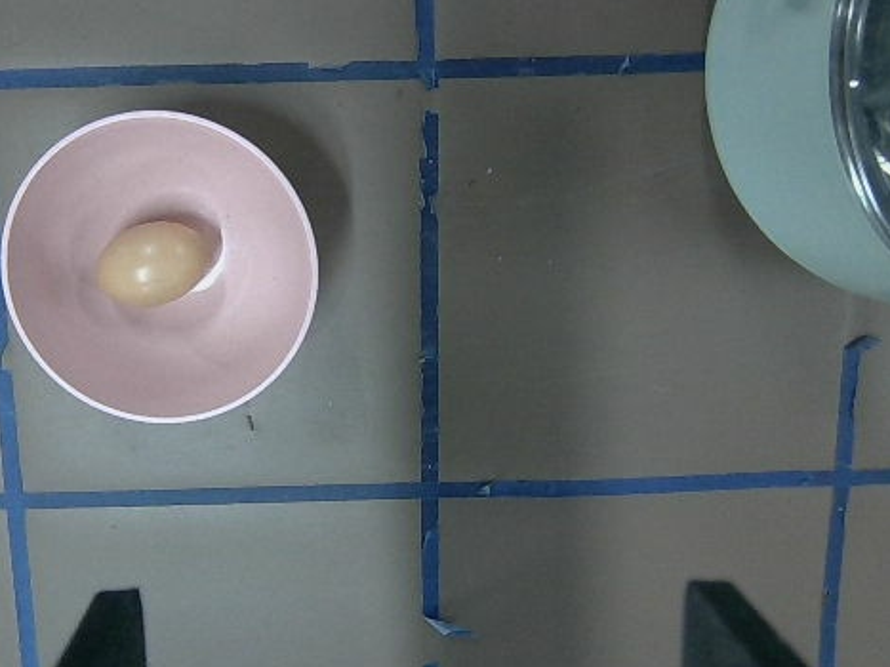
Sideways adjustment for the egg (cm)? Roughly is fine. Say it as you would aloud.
left: eleven centimetres
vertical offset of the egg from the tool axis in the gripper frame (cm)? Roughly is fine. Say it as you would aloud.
up: four centimetres
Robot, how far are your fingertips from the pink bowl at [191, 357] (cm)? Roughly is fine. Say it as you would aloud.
thirty-two centimetres
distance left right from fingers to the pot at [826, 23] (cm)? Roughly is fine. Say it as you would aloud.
right: eighteen centimetres
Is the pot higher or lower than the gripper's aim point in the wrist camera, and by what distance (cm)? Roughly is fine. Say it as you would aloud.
up: fourteen centimetres
